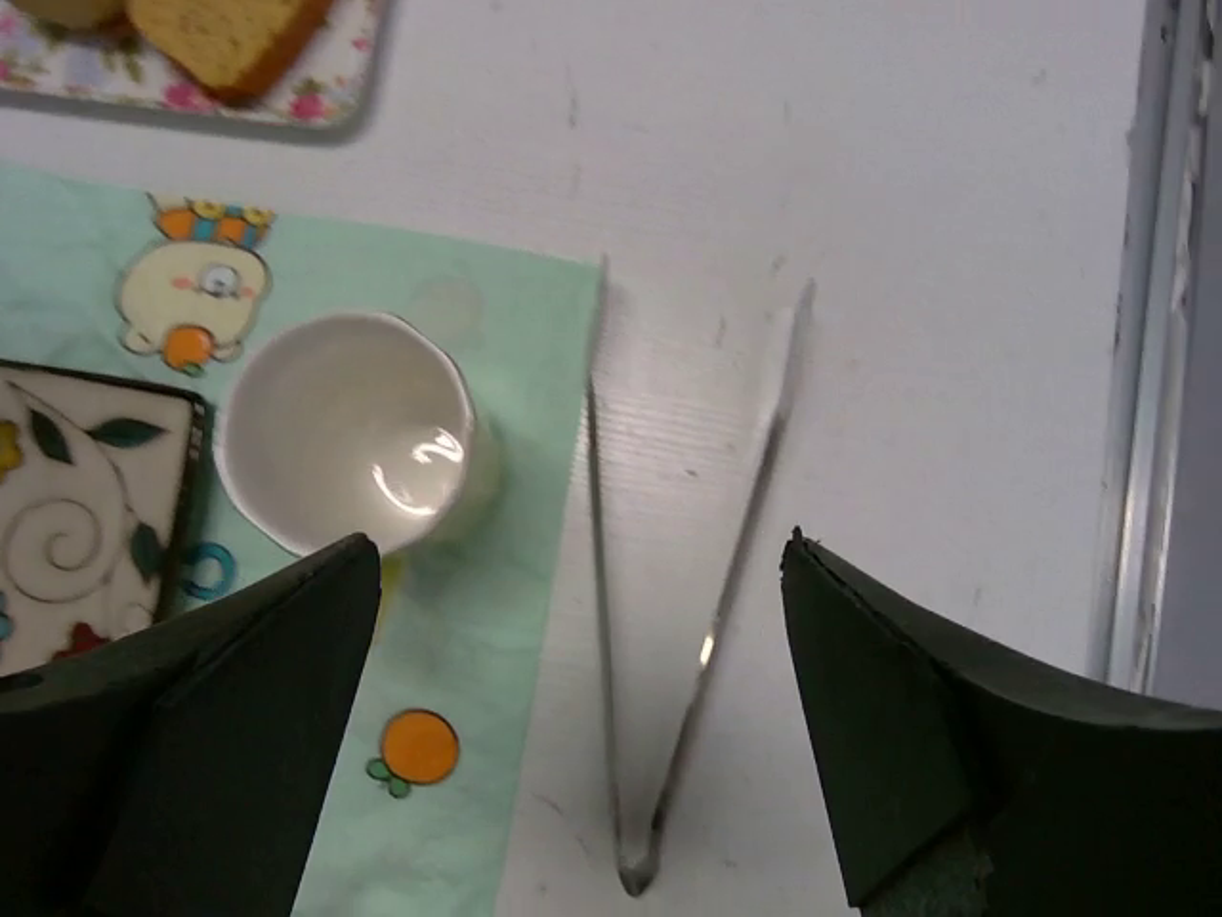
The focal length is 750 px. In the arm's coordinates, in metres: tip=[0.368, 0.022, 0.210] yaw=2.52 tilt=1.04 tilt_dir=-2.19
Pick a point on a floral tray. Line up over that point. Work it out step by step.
Floral tray: at (107, 67)
Spot straight below the gripper: (602, 570)
Error right in the picture ≈ -0.249 m
Error up in the picture ≈ 0.246 m
Picture right, in the arm's axes = (cos(yaw), sin(yaw)) = (cos(2.52), sin(2.52)) = (-0.813, 0.582)
Picture up, in the arm's axes = (-sin(yaw), cos(yaw)) = (-0.582, -0.813)
Move = error right × picture right + error up × picture up = -0.249 × (-0.813, 0.582) + 0.246 × (-0.582, -0.813) = (0.059, -0.345) m
New position = tip + move = (0.368, 0.022) + (0.059, -0.345) = (0.427, -0.323) m
Distance to move = √(0.059² + (-0.345)²) = 0.350 m
Already lined up (within 0.02 m)? 0.350 ≥ 0.02, so no
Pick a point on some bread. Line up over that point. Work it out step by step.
Bread: at (235, 46)
Spot straight below the gripper: (602, 570)
Error right in the picture ≈ -0.173 m
Error up in the picture ≈ 0.239 m
Picture right, in the arm's axes = (cos(yaw), sin(yaw)) = (cos(2.52), sin(2.52)) = (-0.813, 0.582)
Picture up, in the arm's axes = (-sin(yaw), cos(yaw)) = (-0.582, -0.813)
Move = error right × picture right + error up × picture up = -0.173 × (-0.813, 0.582) + 0.239 × (-0.582, -0.813) = (0.002, -0.295) m
New position = tip + move = (0.368, 0.022) + (0.002, -0.295) = (0.370, -0.273) m
Distance to move = √(0.002² + (-0.295)²) = 0.295 m
Already lined up (within 0.02 m)? 0.295 ≥ 0.02, so no
